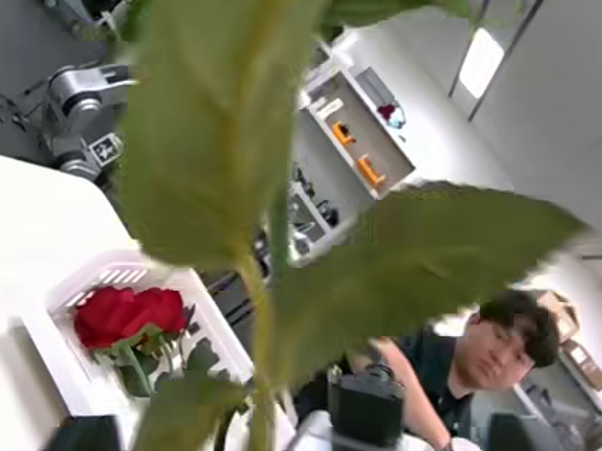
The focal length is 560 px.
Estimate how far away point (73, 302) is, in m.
0.62
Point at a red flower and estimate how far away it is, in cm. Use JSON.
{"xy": [107, 316], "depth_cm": 61.7}
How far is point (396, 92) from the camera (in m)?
5.97
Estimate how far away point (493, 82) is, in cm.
501.4
